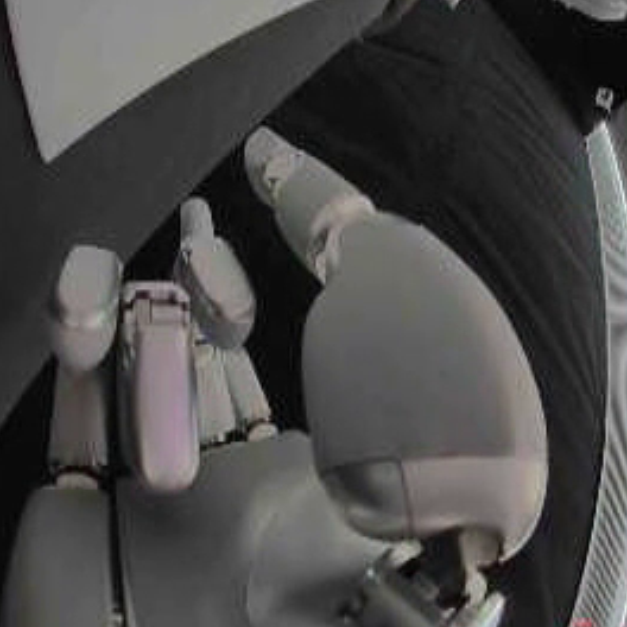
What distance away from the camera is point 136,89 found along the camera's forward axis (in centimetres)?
13.0

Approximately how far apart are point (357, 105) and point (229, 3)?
1.099 m

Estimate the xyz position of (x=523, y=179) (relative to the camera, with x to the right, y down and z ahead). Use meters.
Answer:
(1.229, -0.567, 1.568)

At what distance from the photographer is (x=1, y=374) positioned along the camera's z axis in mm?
150

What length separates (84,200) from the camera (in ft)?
0.497

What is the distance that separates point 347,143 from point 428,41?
64.8cm

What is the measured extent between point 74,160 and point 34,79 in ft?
0.181

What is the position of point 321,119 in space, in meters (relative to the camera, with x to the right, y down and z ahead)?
(0.038, -0.552, 1.061)

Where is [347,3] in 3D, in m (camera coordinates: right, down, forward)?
(0.049, -0.293, 0.308)

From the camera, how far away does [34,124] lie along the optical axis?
89 millimetres

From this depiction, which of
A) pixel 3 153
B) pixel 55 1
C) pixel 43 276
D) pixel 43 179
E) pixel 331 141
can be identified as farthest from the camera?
pixel 331 141

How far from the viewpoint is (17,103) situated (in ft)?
0.260

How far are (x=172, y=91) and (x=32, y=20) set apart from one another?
0.362ft

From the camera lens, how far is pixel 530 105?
1.625 metres

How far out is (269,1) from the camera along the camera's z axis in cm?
16.8

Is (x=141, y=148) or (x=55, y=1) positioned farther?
(x=141, y=148)

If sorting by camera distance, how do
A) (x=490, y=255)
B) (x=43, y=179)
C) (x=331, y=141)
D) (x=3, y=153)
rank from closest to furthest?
(x=3, y=153)
(x=43, y=179)
(x=331, y=141)
(x=490, y=255)

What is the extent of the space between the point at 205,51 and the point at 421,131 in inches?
50.17

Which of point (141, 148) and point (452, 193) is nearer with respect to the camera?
point (141, 148)

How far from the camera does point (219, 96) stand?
21.7 cm

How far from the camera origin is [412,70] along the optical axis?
46.16 inches

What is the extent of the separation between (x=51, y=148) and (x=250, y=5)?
0.137 meters

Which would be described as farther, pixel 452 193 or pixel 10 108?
pixel 452 193
